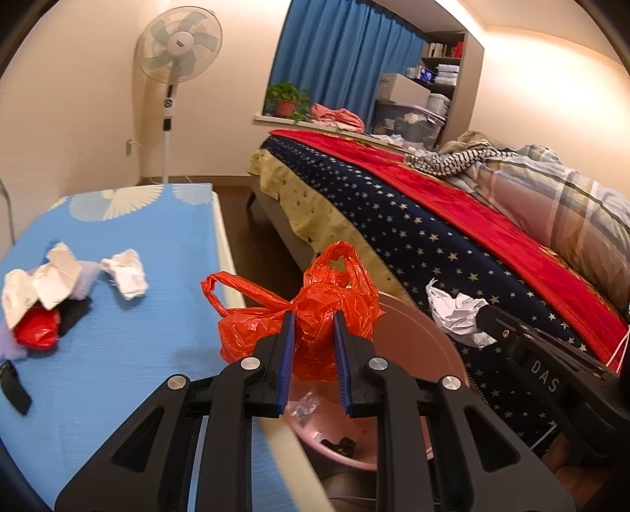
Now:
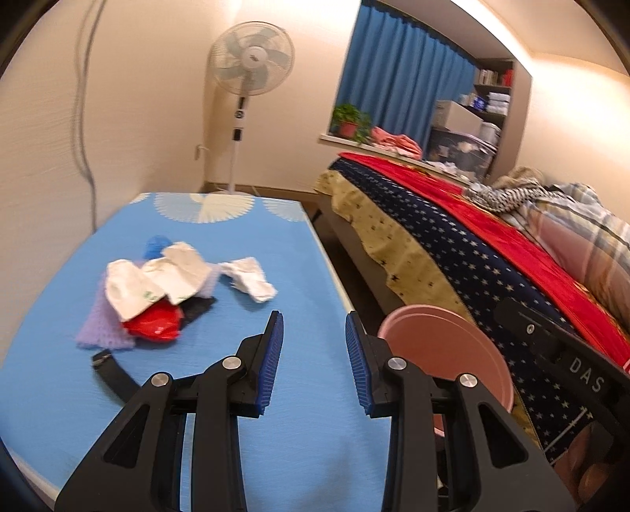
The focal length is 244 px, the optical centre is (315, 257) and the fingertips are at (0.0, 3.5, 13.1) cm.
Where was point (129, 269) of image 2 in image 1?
[19, 278]
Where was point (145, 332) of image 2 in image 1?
[28, 341]
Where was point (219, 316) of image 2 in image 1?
[97, 318]
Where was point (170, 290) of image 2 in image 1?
[44, 295]
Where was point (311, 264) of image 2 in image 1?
[201, 250]
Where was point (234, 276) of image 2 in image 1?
[111, 273]
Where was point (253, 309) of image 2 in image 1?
[127, 307]
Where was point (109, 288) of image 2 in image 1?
[4, 299]
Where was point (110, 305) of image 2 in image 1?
[5, 316]
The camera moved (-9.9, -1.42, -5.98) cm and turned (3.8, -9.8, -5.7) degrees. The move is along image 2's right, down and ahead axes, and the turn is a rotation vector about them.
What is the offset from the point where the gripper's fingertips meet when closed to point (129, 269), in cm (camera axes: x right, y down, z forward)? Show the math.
In image 1: (19, 278)
Lens distortion: too large to triangulate
Depth by eye ≈ 22.1 cm
Right of the camera ≈ -21.5 cm
Down from the camera ≈ 1.5 cm
Offset = (right, down, depth) - fingertips = (-21.5, 1.5, 22.1) - (0.0, 3.5, 13.1) = (-21.5, -2.0, 9.0) cm
Between the fingers? no
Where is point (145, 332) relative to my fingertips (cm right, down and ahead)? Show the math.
In image 1: (28, 341)
Lens distortion: too large to triangulate
Depth by eye ≈ 19.2 cm
Right of the camera ≈ -17.1 cm
Down from the camera ≈ 7.6 cm
Offset = (right, down, depth) - fingertips = (-17.1, 7.6, 19.2) - (0.0, 3.5, 13.1) = (-17.1, 4.1, 6.1) cm
Between the fingers? no
